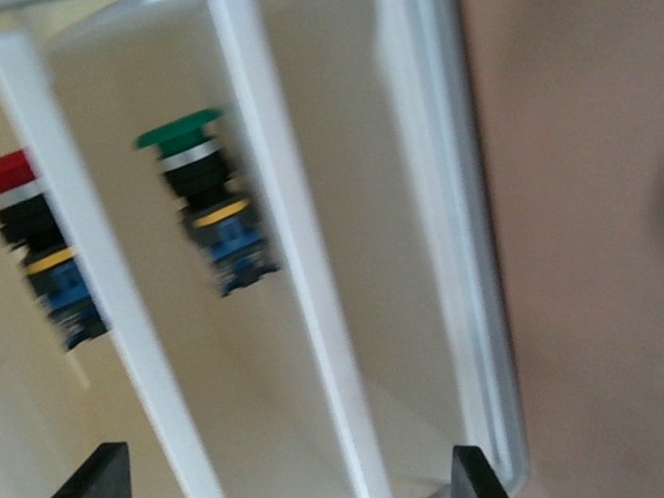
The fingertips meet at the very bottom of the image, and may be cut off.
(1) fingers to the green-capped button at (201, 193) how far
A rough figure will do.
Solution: 5 inches
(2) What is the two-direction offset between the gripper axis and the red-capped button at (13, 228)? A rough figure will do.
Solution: left by 4 inches / up by 3 inches
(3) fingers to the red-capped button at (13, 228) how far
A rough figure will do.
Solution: 6 inches
